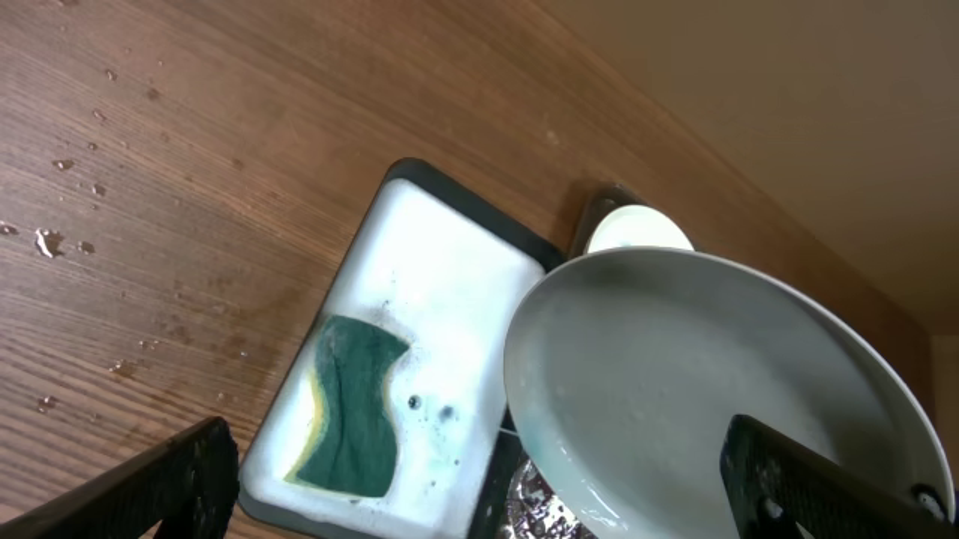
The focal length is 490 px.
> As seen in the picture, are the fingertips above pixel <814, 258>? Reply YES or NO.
NO.
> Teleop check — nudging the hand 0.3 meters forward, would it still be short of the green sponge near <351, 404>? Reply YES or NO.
NO.
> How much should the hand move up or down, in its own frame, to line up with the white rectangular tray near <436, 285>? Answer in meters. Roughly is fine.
Down by 0.12 meters.
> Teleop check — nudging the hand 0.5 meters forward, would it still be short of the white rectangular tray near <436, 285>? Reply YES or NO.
NO.
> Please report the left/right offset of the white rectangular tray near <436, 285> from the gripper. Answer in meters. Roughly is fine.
Left by 0.04 meters.
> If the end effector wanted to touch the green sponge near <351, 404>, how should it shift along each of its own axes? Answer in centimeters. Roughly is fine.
Left by 9 centimeters, then down by 17 centimeters, then forward by 20 centimeters.
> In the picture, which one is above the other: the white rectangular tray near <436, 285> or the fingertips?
The white rectangular tray near <436, 285>.
